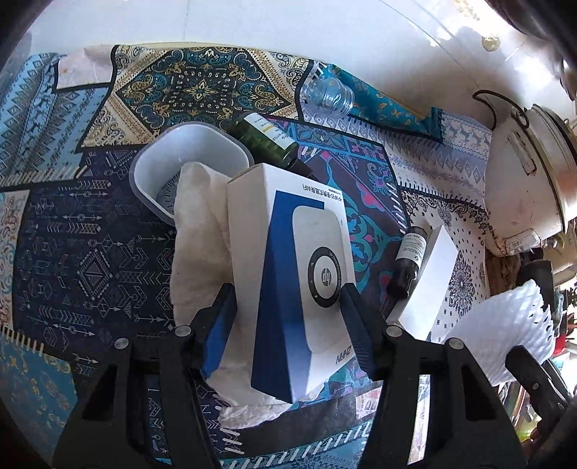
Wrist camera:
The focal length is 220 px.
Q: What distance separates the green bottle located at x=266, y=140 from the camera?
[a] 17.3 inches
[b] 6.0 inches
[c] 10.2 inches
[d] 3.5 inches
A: [b] 6.0 inches
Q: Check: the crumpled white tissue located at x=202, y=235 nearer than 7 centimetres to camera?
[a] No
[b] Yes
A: [a] No
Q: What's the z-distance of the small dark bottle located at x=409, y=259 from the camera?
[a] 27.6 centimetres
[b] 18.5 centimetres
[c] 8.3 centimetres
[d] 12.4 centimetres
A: [b] 18.5 centimetres
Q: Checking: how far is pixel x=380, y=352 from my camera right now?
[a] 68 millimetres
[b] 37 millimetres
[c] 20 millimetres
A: [a] 68 millimetres
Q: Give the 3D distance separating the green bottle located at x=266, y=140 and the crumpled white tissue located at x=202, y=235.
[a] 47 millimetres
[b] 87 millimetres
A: [b] 87 millimetres
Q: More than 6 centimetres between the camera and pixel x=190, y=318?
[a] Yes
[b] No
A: [a] Yes
